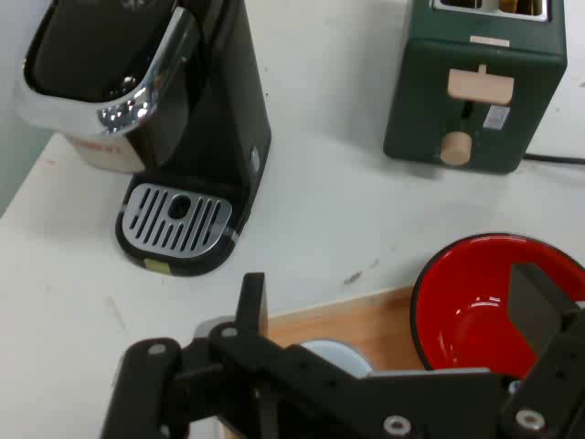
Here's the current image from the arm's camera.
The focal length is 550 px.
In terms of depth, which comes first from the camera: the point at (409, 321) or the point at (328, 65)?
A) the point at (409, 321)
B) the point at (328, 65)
A)
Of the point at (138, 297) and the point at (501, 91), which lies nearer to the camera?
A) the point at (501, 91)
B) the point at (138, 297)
A)
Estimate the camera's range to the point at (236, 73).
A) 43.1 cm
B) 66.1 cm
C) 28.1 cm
A)
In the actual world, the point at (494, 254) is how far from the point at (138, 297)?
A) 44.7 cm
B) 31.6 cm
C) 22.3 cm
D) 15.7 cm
B)
